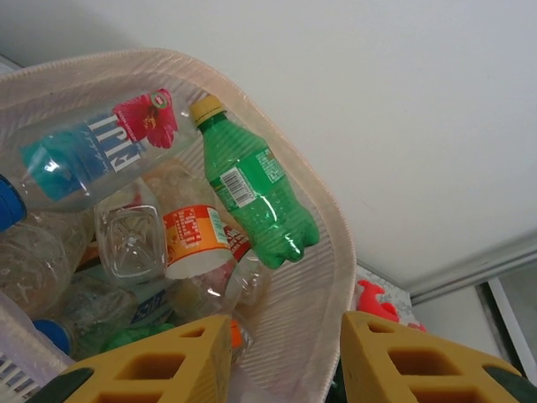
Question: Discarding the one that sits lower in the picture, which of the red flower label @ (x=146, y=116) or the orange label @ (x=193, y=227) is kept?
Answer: the red flower label

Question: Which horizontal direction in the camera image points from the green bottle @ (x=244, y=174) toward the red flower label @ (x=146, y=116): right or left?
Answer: left

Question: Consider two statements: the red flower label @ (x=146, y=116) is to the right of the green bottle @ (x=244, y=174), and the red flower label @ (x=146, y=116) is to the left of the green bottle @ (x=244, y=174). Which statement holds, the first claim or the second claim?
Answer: the second claim

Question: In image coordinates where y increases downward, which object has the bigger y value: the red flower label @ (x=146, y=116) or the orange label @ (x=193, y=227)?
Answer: the orange label

